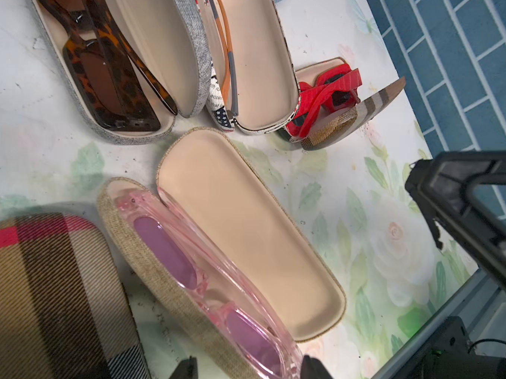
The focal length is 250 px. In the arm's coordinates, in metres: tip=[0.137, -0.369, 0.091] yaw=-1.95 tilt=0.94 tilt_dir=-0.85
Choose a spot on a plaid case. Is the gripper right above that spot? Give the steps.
Plaid case: at (53, 365)
Where the gripper would land: (180, 339)
Gap right in the image ≈ -0.063 m
Gap up in the image ≈ -0.004 m
Image right, in the arm's axes = (cos(yaw), sin(yaw)) = (cos(-1.95), sin(-1.95)) = (-0.370, -0.929)
Image up, in the arm's axes = (-sin(yaw), cos(yaw)) = (0.929, -0.370)
Move = gap right * image right + gap up * image up = -0.063 * (-0.370, -0.929) + (-0.004) * (0.929, -0.370) = (0.020, 0.060) m
Goal = tip + move = (0.137, -0.369) + (0.020, 0.060) = (0.157, -0.309) m
Distance to move = sqrt(0.020^2 + 0.060^2) = 0.063 m
Lined up (within 0.02 m)? 0.063 >= 0.02, so no
